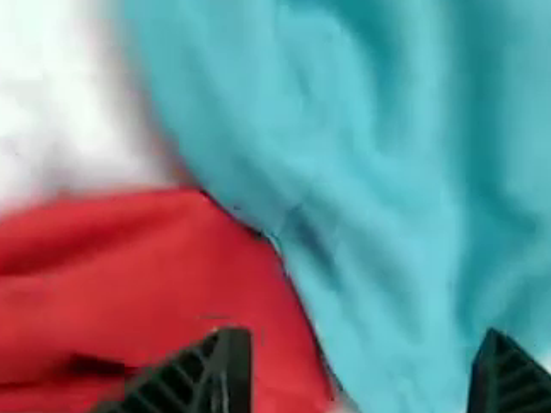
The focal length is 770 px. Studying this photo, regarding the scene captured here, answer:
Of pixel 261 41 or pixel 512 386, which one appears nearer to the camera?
pixel 512 386

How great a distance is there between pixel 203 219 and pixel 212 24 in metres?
0.053

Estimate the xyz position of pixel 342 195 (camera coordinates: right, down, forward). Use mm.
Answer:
(18, -3, 211)

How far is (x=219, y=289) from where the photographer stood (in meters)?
0.223

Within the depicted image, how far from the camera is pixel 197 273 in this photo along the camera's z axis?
22.0 centimetres

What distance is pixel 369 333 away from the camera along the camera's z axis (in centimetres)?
22.5

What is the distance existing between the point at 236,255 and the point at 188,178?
2.6cm

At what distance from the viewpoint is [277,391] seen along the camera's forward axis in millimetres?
228

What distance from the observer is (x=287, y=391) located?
23.0 cm

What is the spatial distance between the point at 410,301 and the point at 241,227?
5.3 cm

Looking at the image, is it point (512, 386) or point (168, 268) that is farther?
point (168, 268)

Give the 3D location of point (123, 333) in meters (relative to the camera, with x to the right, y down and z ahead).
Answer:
(-0.042, 0.035, 0.214)

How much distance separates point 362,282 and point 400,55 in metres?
0.065

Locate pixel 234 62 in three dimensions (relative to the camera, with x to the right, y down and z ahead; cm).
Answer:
(-1.1, -3.8, 20.4)

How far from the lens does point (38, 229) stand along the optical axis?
21.4 centimetres

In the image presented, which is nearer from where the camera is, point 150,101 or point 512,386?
point 512,386

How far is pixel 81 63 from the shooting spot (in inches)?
8.23

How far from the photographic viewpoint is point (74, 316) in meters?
0.208

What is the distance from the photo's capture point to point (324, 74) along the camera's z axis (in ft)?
0.673

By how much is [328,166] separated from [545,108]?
2.31 inches

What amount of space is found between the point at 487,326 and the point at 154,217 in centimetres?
10.1
